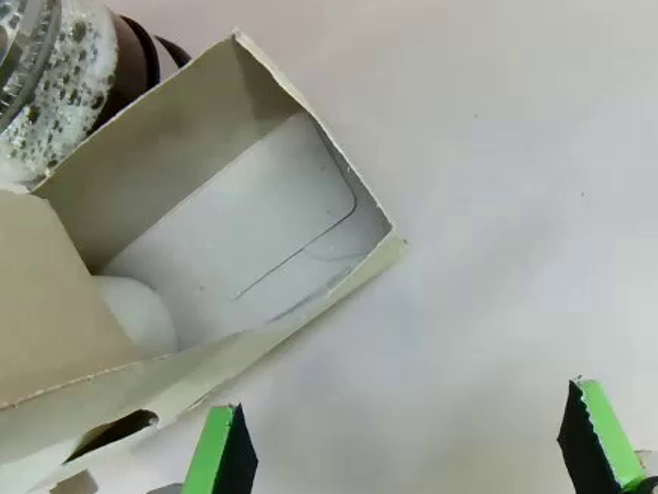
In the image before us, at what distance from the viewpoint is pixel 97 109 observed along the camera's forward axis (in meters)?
0.19

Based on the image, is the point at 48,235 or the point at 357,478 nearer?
the point at 48,235

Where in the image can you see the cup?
[140, 315]

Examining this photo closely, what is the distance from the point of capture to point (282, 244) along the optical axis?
25.3 cm

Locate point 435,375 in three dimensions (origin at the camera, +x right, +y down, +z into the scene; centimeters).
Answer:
(4.6, 5.6, 23.0)

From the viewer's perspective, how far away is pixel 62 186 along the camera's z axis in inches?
7.32

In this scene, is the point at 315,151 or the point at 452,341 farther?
the point at 315,151

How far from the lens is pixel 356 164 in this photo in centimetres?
24.9

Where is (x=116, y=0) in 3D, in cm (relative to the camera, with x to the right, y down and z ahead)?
(-13.2, -15.0, 29.5)

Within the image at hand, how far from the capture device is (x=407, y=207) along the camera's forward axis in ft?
0.79

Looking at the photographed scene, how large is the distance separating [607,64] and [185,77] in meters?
0.19

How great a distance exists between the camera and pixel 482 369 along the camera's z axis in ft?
0.74

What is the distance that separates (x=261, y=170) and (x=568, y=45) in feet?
0.52

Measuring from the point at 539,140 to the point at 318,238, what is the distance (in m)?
0.11

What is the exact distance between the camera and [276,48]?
26.5 cm

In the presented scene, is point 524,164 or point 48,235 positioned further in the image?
point 524,164

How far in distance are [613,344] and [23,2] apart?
266mm

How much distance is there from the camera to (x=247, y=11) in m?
0.27
